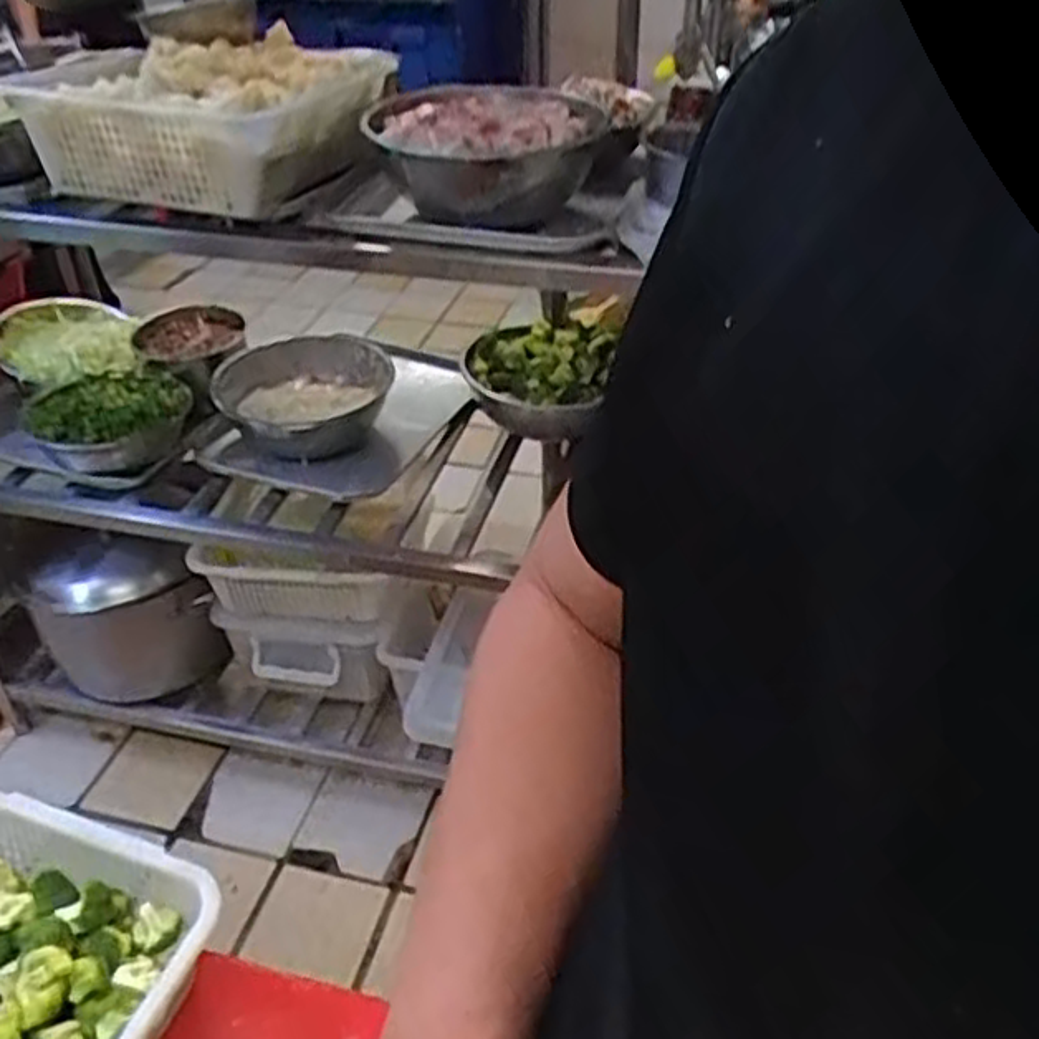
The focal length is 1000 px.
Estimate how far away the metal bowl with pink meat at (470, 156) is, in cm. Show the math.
Edges: (360, 126), (607, 132)
Actual span ~ 27.1 cm
Span in pixels = sqrt((607 - 360)**2 + (132 - 126)**2) = 247 px
Depth = focal length * actual span / span in pixels = 1000 * 27.1 / 247 = 109.7 cm
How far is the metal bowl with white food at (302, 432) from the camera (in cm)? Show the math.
Edges: (209, 385), (393, 385)
Actual span ~ 27.5 cm
Span in pixels = 393 - 209 = 184 px
Depth = focal length * actual span / span in pixels = 1000 * 27.5 / 184 = 149.5 cm
